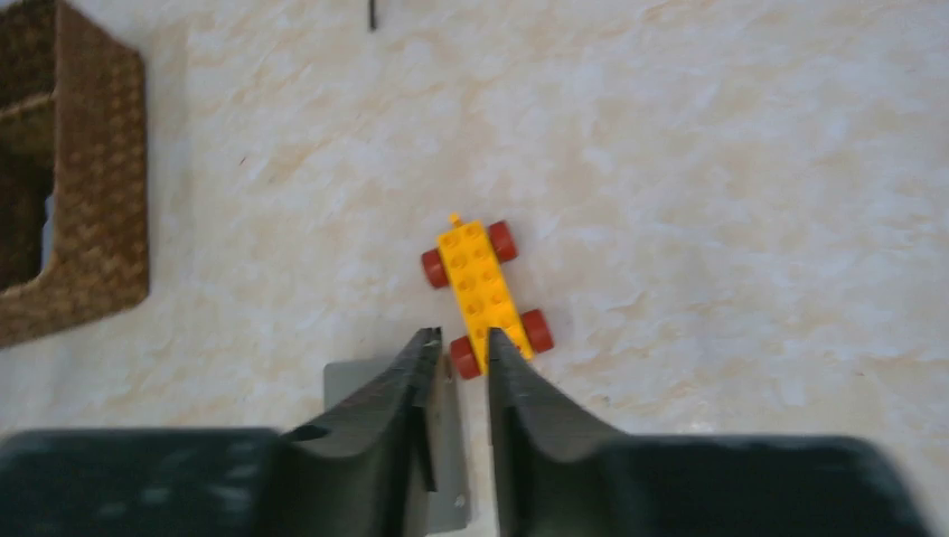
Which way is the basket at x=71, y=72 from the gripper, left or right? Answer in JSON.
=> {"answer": "left"}
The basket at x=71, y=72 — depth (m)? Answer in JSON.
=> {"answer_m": 0.369}
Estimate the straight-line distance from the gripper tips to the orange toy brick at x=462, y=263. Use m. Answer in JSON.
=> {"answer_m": 0.160}
